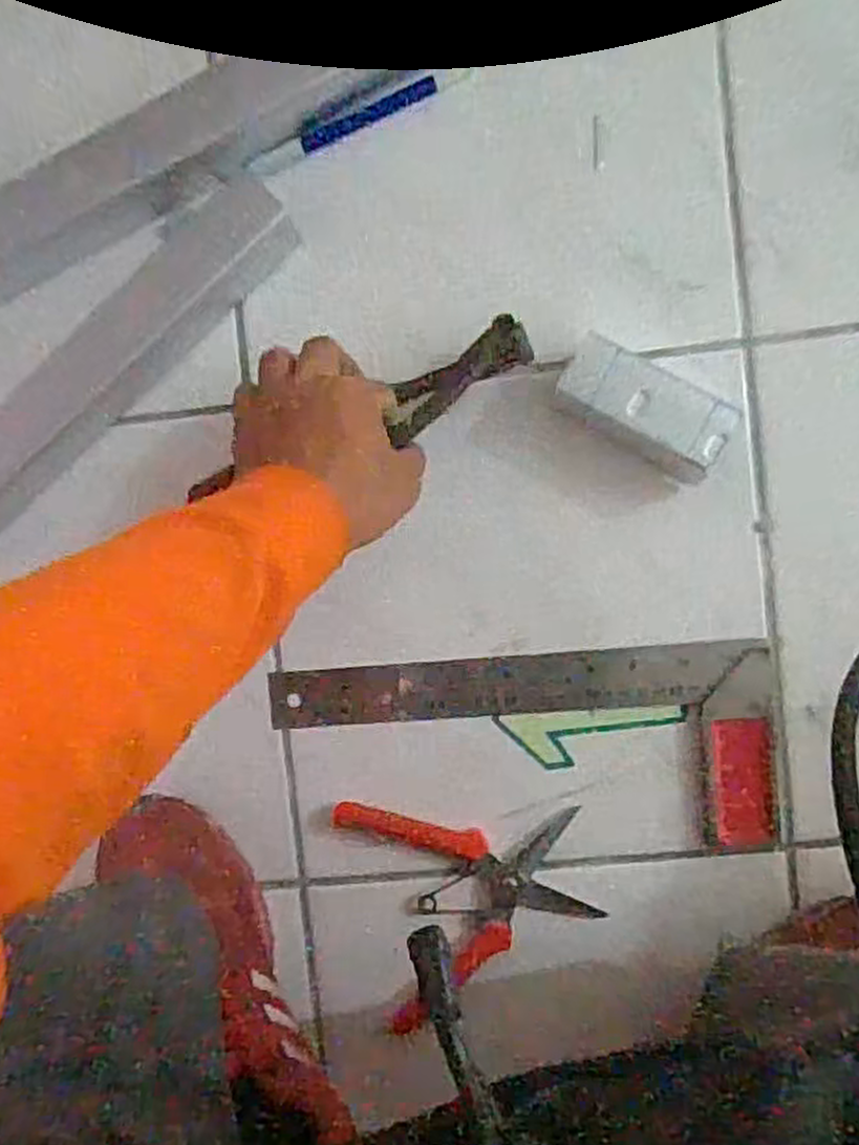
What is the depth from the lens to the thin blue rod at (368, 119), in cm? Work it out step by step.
Opposite edges: (300, 144), (437, 86)
Actual span across the view ≈ 8.8 cm
Span in the image = sqrt((437 - 300)^2 + (144 - 86)^2) = 149 px
Focal length ≈ 820 px
Depth = focal length * actual span / span in the image = 820 * 8.8 / 149 = 48.4 cm
